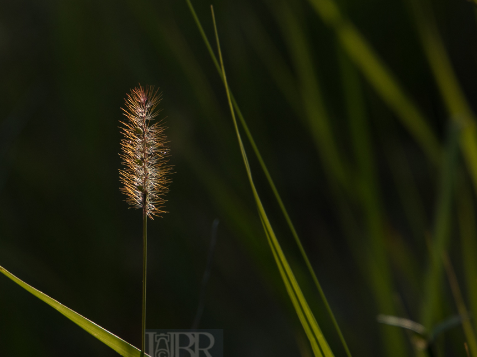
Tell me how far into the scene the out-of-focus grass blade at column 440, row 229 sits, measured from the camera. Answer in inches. 10.6 in.
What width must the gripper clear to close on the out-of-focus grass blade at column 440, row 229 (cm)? 0.7 cm.
